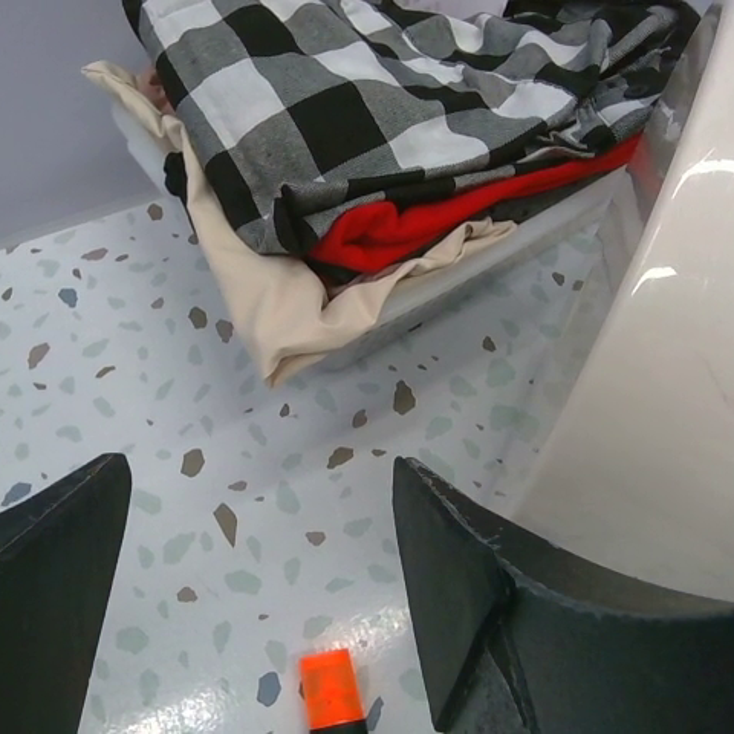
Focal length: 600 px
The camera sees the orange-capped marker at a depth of 28 cm.
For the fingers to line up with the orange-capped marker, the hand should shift 3 cm right.
